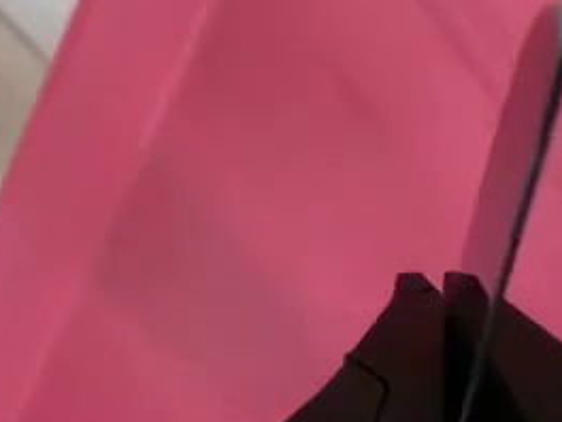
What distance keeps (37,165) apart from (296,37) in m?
0.071

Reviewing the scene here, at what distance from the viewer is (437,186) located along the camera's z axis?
17.0 centimetres

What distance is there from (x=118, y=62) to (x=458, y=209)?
9.0 cm

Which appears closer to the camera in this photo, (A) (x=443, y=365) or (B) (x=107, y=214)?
(A) (x=443, y=365)

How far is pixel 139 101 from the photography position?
0.169 meters

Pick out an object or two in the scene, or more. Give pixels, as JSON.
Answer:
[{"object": "thin grey metal strip", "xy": [516, 145]}]

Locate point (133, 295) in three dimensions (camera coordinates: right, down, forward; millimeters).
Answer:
(-38, 22, 188)

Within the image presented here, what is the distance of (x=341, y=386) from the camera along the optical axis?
0.068 metres

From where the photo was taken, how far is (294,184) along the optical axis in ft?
0.568

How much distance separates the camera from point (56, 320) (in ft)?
0.631

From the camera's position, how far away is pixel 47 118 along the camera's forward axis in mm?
172

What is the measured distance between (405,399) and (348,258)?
0.115 meters

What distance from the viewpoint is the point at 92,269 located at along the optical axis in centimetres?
18.6

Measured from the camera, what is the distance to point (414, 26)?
15.7 cm

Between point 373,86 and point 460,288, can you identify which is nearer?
point 460,288

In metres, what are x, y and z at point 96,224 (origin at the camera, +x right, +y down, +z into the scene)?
(-0.045, 0.003, 0.181)

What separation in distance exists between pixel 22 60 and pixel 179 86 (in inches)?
1.43

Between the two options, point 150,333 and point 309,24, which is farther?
point 150,333
